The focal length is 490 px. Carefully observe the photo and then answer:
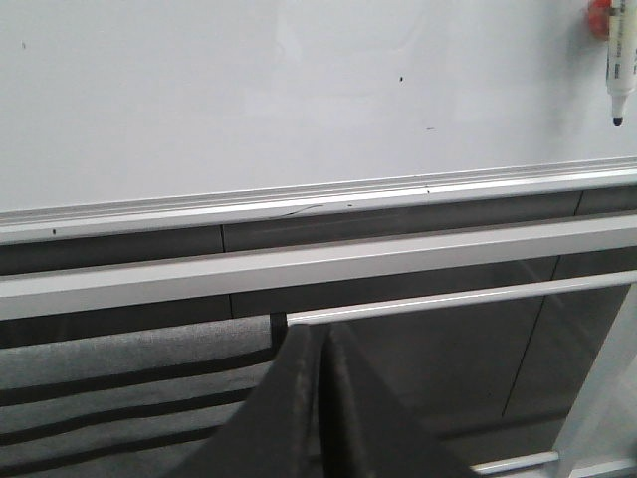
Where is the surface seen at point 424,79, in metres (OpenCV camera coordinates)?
(0.053, -0.071, 0.249)

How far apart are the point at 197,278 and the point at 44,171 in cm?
9.9

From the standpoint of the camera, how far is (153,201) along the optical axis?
0.255m

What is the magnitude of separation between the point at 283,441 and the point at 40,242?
239 millimetres

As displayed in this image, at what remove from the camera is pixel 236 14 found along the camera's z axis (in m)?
0.216

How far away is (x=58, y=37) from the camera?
20.7cm

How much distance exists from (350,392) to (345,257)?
0.219 metres

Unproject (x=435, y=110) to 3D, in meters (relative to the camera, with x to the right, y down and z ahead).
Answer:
(0.062, -0.058, 0.261)

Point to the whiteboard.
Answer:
(250, 91)

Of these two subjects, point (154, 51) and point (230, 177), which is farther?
point (230, 177)

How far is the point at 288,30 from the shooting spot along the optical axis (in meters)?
0.222

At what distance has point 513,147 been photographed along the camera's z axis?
29.3cm

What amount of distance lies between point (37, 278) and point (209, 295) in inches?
3.73

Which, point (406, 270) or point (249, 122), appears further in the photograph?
point (406, 270)

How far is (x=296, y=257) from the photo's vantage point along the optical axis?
0.980 ft

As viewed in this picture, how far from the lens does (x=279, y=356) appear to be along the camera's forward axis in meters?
0.094

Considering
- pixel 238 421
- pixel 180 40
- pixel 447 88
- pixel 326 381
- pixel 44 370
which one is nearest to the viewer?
pixel 238 421

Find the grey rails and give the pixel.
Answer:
[299,263]

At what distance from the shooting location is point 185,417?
1.161 feet
